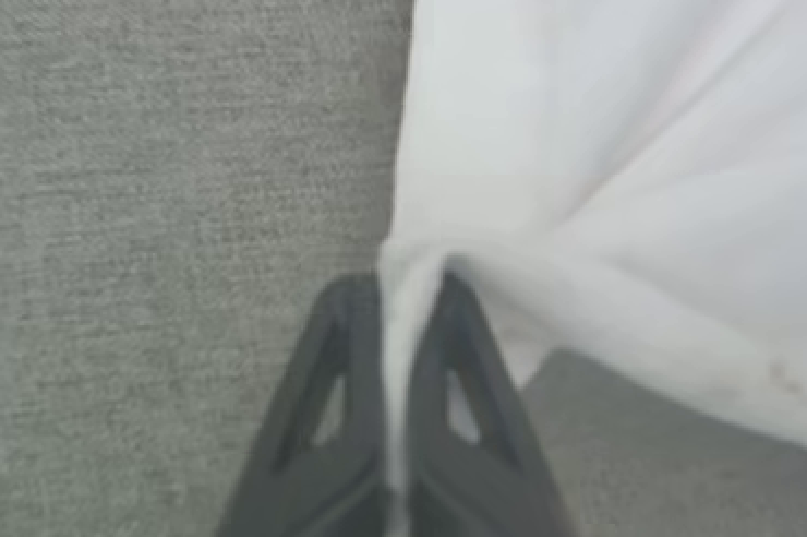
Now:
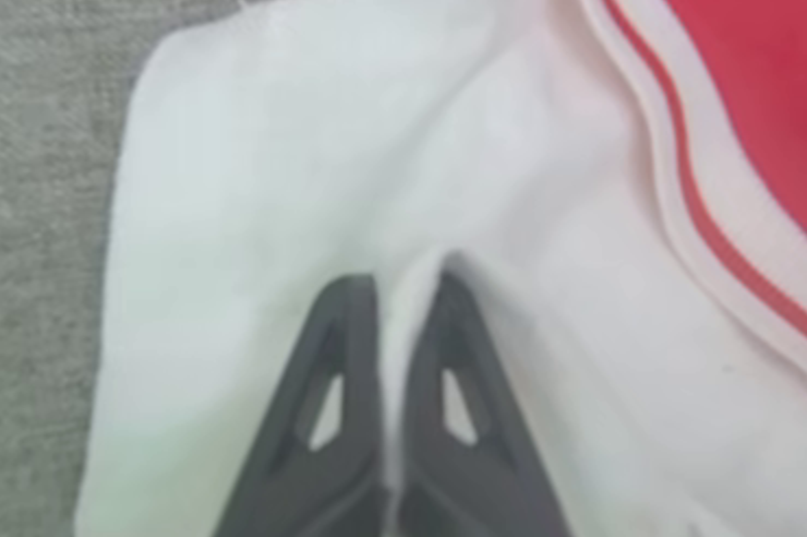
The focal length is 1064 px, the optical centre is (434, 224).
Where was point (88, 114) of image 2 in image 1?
out of view
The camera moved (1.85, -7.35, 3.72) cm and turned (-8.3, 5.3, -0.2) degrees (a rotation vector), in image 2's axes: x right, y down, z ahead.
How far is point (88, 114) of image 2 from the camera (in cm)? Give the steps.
Same point in image 1: out of view, so can't triangulate
Depth: about 12.5 cm
